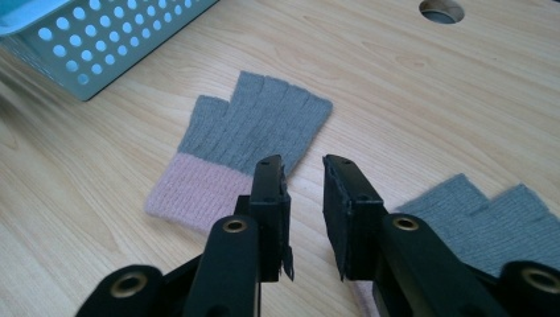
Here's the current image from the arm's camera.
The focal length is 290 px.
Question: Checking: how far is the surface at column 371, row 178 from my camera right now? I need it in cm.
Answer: From the viewpoint of this photo, the surface at column 371, row 178 is 22.7 cm away.

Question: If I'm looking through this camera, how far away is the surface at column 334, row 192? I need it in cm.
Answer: In this image, the depth of the surface at column 334, row 192 is roughly 8.7 cm.

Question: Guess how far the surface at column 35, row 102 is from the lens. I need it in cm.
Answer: Measured from the camera, the surface at column 35, row 102 is 27.5 cm away.

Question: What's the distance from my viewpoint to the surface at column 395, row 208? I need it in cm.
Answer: From the viewpoint of this photo, the surface at column 395, row 208 is 21.5 cm away.

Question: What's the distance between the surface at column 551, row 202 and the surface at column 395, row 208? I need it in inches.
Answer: Measured point to point, the surface at column 551, row 202 and the surface at column 395, row 208 are 4.6 in apart.

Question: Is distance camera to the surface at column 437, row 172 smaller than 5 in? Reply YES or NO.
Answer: NO

